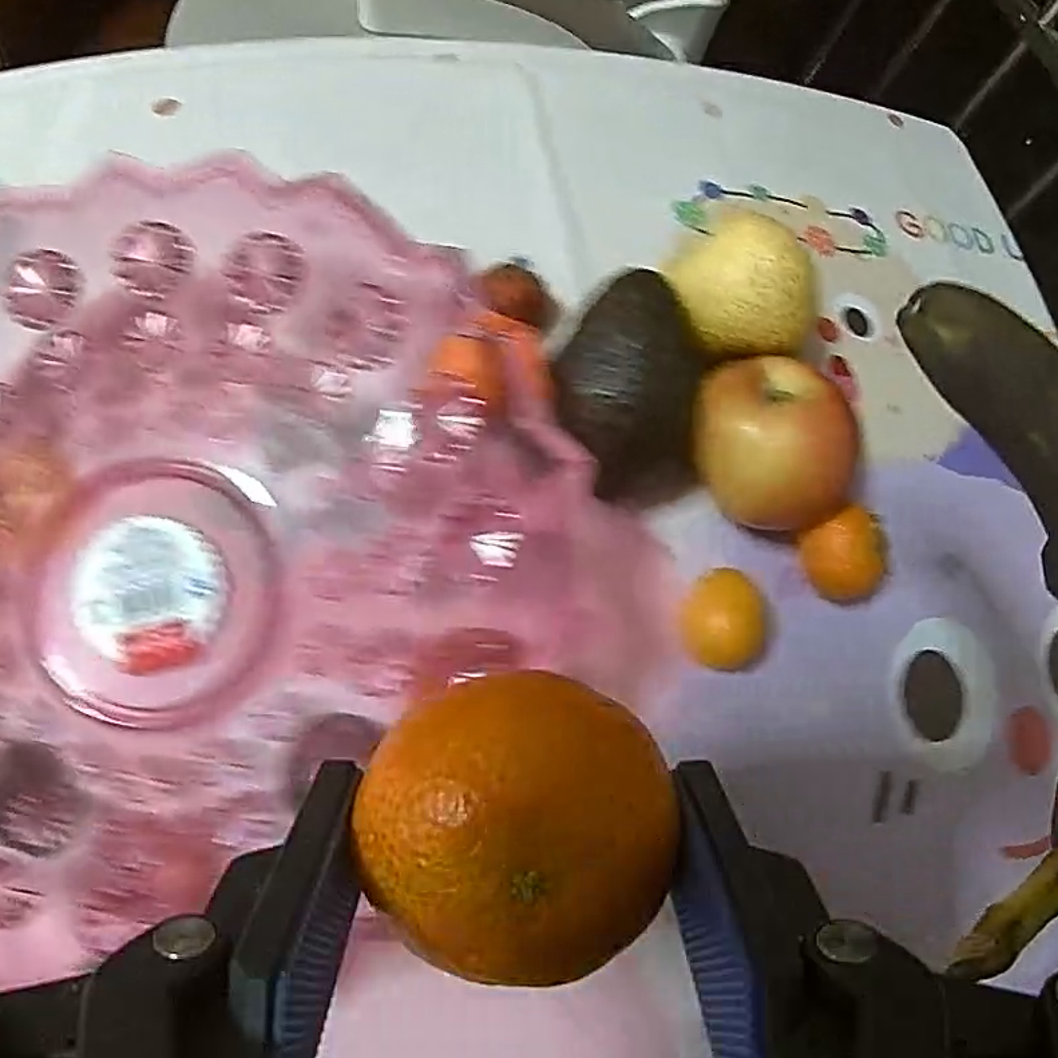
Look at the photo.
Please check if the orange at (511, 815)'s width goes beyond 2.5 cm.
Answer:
yes
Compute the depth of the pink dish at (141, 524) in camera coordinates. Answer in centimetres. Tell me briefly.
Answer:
27.6 cm.
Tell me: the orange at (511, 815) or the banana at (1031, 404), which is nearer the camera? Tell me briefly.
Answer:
Closer: the orange
